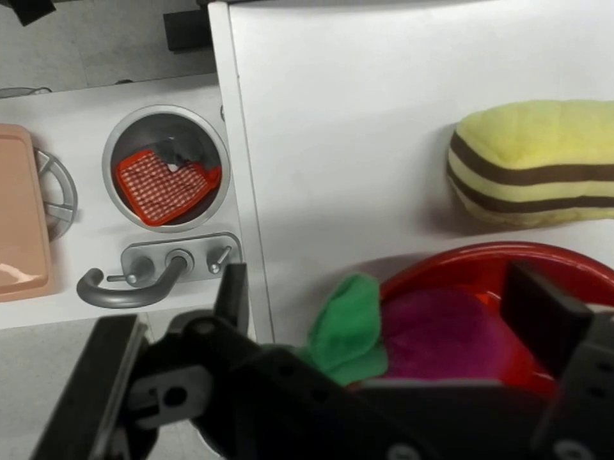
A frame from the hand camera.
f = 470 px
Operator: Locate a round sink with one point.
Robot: <107, 167>
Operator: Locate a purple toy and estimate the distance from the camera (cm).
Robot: <440, 332>, 18.2 centimeters
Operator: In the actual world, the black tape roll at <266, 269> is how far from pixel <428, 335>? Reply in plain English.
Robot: This image doesn't seem to have a black tape roll in it.
